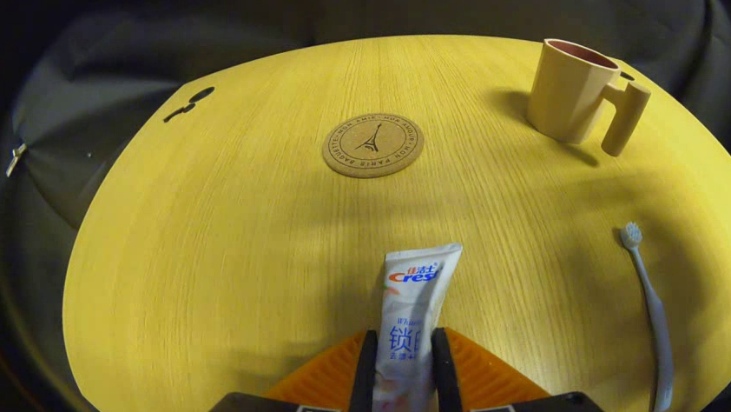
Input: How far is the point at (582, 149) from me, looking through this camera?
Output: 8.5 inches
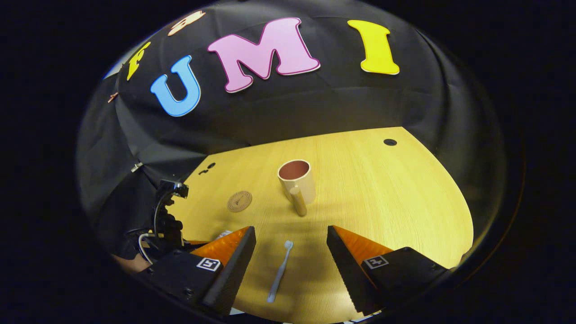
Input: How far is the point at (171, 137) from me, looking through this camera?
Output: 23.9 inches
